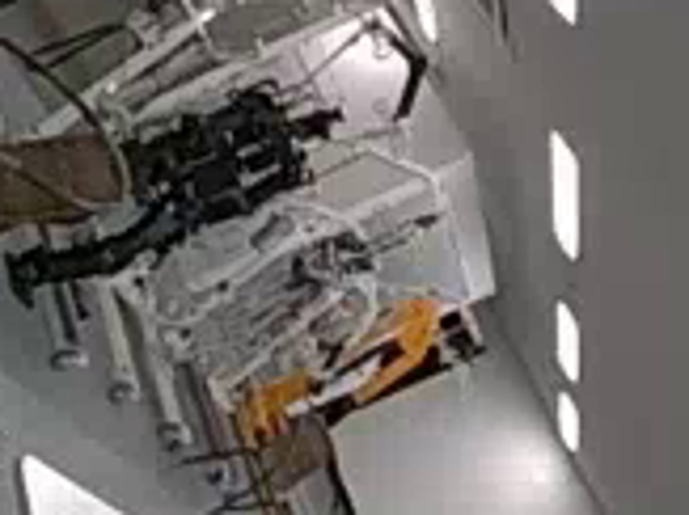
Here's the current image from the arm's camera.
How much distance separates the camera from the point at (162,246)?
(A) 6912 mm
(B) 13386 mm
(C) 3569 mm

(C) 3569 mm

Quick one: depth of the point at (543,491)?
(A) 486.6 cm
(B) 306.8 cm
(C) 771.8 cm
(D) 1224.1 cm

(C) 771.8 cm

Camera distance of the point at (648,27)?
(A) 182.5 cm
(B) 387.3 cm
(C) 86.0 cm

(B) 387.3 cm

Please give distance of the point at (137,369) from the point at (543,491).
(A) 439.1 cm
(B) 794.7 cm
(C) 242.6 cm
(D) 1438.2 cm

(A) 439.1 cm

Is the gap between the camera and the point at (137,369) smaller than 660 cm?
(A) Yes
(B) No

(A) Yes

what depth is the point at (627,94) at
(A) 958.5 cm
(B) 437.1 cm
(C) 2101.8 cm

(B) 437.1 cm

